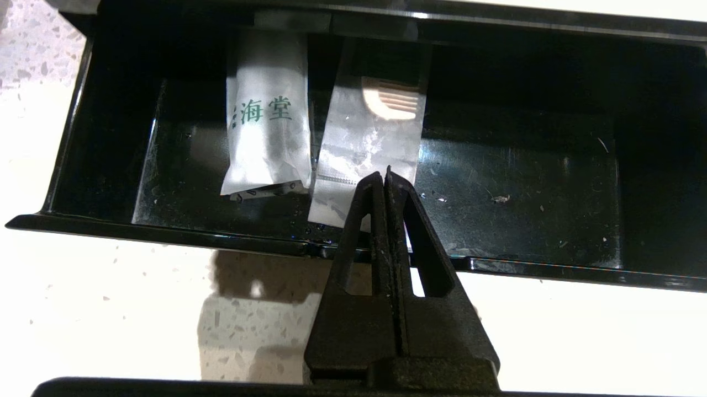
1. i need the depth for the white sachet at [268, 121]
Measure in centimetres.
13.4 centimetres or so.
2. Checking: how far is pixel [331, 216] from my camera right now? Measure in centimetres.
Roughly 14.7 centimetres from the viewpoint.
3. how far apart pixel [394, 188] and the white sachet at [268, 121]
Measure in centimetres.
Close to 5.5 centimetres.
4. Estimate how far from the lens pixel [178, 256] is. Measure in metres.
Looks like 0.151 metres.
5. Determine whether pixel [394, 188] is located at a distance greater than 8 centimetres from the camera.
yes
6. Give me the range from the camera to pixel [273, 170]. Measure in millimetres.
Approximately 132 millimetres.
